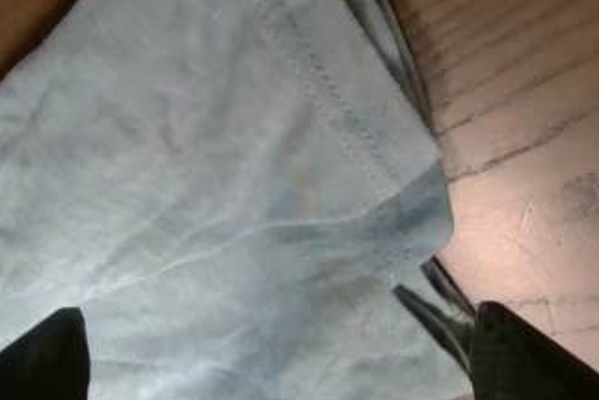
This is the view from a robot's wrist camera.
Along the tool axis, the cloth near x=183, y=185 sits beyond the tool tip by 10.9 cm.
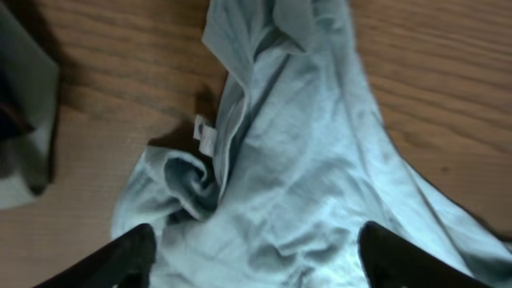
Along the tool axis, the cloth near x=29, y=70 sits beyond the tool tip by 7.7 cm.
